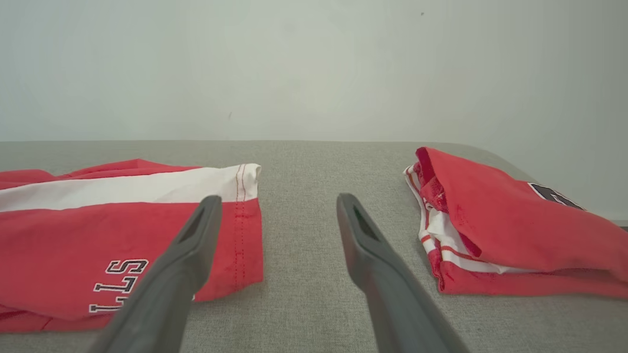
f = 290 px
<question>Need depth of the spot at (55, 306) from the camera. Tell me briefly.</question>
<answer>Depth: 16cm.</answer>
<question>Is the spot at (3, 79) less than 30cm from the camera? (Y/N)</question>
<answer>N.</answer>
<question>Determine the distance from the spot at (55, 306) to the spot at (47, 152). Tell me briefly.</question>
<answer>Straight line: 36cm.</answer>
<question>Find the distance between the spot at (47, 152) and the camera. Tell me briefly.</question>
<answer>40cm from the camera.</answer>
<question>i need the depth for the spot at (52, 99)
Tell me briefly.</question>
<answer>60cm or so.</answer>
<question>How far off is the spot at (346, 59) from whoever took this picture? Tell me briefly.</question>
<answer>Somewhere near 61cm.</answer>
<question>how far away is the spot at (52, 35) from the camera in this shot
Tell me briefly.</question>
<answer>It's about 55cm away.</answer>
